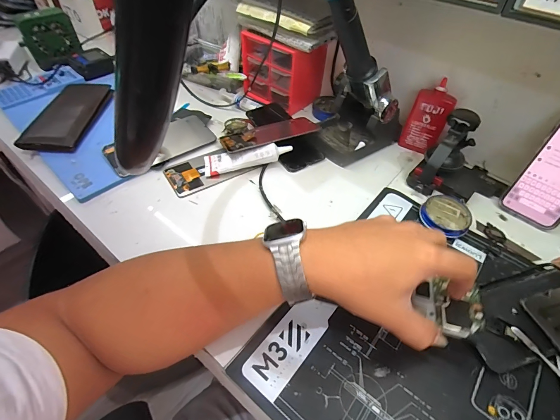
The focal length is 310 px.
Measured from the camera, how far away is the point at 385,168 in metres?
0.511

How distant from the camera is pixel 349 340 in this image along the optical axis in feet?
1.063

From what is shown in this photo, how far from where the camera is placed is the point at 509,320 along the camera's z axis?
334mm

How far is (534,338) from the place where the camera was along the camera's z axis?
323 millimetres

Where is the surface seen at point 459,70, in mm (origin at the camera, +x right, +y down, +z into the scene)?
(272, -210, 472)

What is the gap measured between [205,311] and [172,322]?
0.034m

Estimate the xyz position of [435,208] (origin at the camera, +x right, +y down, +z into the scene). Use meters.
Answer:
(0.217, -0.002, 0.435)

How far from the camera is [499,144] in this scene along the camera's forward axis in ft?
1.565

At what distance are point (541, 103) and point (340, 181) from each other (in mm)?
282

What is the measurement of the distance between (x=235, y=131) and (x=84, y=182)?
243mm

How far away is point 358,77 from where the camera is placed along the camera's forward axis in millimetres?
441

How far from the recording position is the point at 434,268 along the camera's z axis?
0.880 feet

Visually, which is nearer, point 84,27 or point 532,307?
point 532,307

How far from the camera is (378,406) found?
0.286m

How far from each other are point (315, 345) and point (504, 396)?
18.2cm

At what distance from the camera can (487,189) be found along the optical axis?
1.531 ft

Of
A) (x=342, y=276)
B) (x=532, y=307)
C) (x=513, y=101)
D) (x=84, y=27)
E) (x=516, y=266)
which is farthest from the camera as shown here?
(x=84, y=27)

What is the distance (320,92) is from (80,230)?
20.55 inches

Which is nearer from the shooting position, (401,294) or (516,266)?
(401,294)

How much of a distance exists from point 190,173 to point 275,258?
27.4 centimetres

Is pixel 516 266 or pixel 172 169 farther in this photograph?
pixel 172 169

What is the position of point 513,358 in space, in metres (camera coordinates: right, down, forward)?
(0.234, 0.148, 0.313)

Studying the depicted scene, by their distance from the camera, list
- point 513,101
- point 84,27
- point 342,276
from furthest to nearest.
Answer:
point 84,27, point 513,101, point 342,276
